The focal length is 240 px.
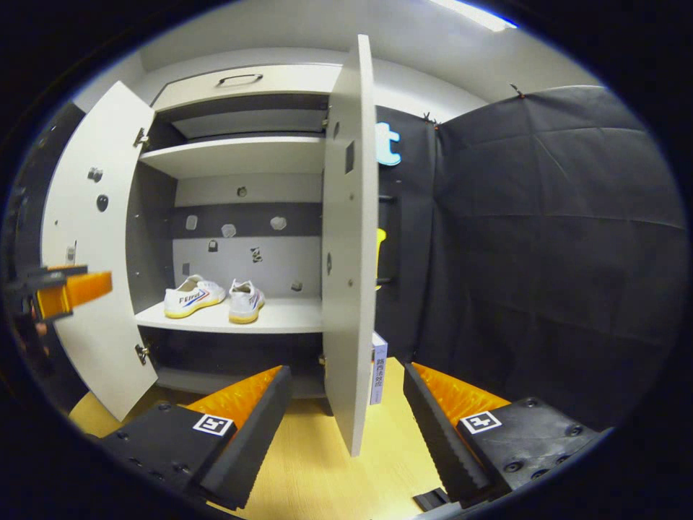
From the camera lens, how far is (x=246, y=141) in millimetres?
421

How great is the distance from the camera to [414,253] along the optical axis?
1111 millimetres

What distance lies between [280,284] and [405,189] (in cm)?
77.9

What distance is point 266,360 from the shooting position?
1.931ft

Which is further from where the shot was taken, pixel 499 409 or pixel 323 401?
pixel 323 401

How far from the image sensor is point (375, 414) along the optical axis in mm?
501

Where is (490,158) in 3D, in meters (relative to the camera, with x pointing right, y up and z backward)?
(0.624, 0.506, -0.765)

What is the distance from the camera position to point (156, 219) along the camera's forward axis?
47.8 centimetres

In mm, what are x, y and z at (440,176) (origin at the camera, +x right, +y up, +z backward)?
(491, 497, -1063)

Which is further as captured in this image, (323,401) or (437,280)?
(437,280)

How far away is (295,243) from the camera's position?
0.685 m

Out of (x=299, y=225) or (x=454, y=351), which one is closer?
(x=299, y=225)

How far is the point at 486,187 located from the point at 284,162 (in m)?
0.803

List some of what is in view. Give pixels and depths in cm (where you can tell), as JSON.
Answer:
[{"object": "wooden floor", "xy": [315, 462]}, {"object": "striped shoe", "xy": [193, 297], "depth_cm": 44.1}, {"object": "small white box", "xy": [378, 368], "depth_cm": 57.8}]

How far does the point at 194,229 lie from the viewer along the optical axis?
1.991 feet

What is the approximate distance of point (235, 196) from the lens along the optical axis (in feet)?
2.059

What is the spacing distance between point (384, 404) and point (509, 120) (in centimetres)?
131.2

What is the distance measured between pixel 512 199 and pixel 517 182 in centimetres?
8.6
